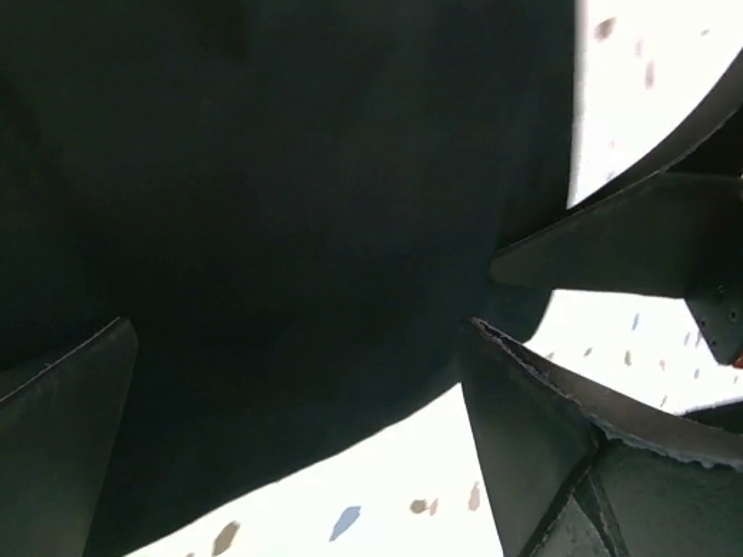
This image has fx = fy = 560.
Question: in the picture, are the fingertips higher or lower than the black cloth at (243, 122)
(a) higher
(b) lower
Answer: b

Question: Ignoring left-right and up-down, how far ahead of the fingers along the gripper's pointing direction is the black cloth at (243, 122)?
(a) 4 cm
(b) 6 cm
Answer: b

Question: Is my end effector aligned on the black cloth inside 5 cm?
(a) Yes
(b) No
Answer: a

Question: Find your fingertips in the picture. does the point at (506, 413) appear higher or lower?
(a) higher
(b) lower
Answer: b

